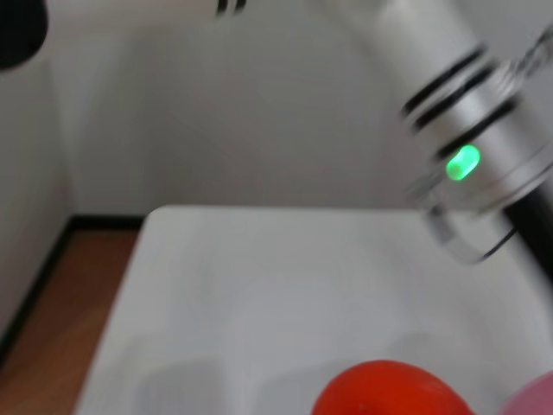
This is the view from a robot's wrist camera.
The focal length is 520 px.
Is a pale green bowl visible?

No

Farther one, the spot at 73,205 or the spot at 143,301?

The spot at 73,205

Find the brown floor and give the pixel. If it isn't there, say "can't see it".

53,320

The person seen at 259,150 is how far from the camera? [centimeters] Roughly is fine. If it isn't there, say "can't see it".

can't see it

How far from the spot at 427,234 is the spot at 15,204? [centimeters] Roughly is fine.

About 119 centimetres

